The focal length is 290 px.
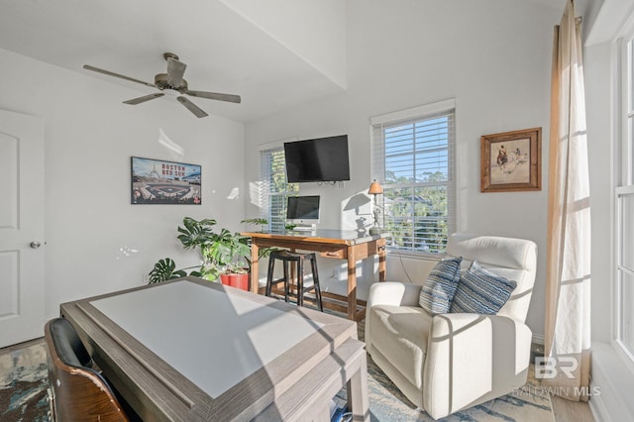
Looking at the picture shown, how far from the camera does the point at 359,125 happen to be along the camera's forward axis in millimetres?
3475

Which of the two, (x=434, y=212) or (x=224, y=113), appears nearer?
(x=434, y=212)

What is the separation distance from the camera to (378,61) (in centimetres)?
331

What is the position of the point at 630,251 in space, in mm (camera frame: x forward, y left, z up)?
(1632, -1788, -229)

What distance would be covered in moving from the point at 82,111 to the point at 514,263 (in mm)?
4294

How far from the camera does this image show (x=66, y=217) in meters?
2.96

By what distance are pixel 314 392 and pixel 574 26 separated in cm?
248

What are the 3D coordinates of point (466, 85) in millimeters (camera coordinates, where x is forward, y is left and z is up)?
(2723, -1419, 1193)

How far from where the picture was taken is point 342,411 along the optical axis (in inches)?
41.1

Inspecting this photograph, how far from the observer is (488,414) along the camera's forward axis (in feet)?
5.38

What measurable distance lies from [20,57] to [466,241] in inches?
173

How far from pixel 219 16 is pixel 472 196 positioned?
2.65 metres

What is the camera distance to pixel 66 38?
245 centimetres

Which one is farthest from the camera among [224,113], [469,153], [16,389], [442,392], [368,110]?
[224,113]

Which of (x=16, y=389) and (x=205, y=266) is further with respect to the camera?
(x=205, y=266)

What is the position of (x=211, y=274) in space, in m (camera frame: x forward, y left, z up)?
(3.53, 1.30, -0.79)

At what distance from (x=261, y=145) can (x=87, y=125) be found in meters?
2.16

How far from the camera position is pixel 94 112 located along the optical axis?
3176mm

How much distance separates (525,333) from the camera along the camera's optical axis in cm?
171

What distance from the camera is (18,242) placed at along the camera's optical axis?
103 inches

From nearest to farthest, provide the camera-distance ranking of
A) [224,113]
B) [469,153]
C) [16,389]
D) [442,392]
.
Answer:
[442,392] < [16,389] < [469,153] < [224,113]

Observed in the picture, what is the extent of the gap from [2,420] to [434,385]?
2.46 metres

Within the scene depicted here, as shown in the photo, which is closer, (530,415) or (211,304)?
(211,304)
